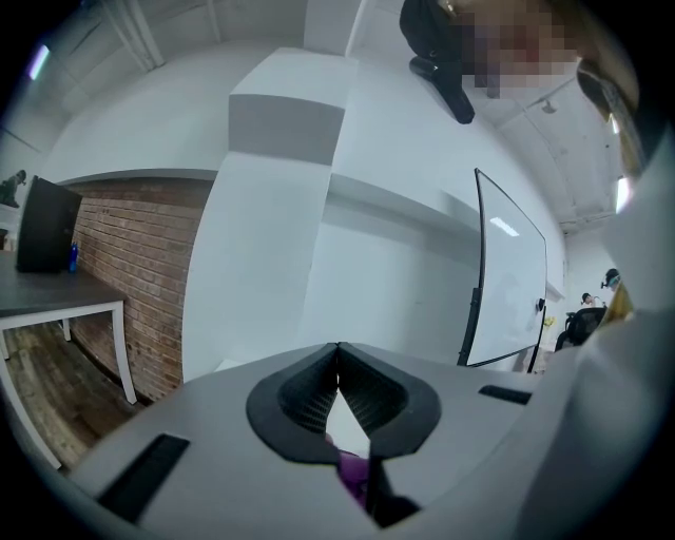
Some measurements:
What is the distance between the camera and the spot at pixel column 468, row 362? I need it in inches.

18.6 inches

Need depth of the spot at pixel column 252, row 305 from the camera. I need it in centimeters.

45.0 centimeters

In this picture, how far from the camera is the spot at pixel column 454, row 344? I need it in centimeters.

81.6 centimeters

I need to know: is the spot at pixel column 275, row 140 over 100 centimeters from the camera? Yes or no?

no

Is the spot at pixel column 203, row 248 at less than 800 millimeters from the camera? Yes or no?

yes

